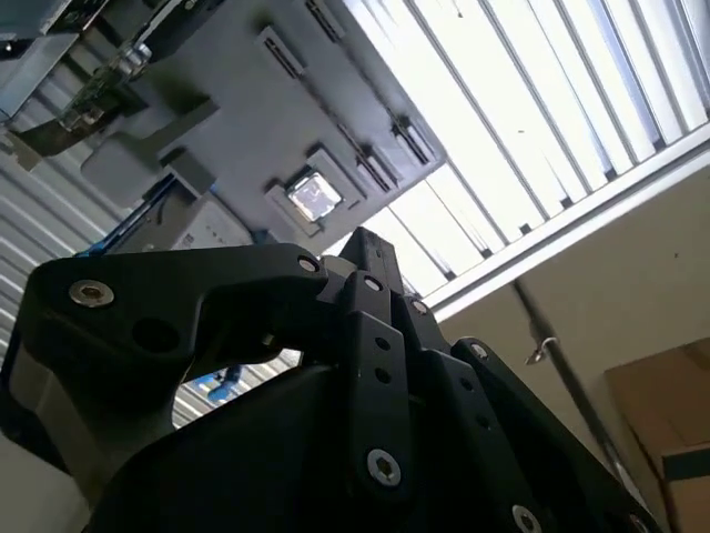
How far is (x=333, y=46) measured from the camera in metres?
0.304

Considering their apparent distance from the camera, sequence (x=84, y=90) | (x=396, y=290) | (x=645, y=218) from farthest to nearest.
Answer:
(x=645, y=218)
(x=84, y=90)
(x=396, y=290)

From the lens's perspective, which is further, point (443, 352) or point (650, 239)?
point (650, 239)

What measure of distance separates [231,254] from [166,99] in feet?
0.922

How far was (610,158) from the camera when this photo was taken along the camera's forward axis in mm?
355

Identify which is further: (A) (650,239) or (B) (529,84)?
(A) (650,239)

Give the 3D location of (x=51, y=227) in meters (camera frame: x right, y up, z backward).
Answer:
(-0.273, 0.035, -0.392)

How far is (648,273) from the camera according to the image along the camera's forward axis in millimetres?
1115

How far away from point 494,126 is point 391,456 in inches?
12.87

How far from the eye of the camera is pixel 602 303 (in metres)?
1.157

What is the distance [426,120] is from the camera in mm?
339

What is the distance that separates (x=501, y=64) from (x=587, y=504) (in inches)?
12.42

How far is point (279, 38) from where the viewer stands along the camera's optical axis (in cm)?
29.4

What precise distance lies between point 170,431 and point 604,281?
4.105ft

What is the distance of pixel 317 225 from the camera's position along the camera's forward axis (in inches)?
14.60

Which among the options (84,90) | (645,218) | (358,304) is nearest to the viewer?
(358,304)

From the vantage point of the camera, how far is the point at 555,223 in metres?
0.385

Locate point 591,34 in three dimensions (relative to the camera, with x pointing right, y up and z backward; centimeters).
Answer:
(16.9, 16.4, -30.8)

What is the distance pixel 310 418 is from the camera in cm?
7.5

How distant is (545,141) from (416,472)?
34.3 cm

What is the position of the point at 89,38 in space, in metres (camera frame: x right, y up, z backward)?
(-0.190, 0.163, -0.311)

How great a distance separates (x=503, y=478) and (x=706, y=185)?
4.229 feet

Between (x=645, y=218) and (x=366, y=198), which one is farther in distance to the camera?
(x=645, y=218)
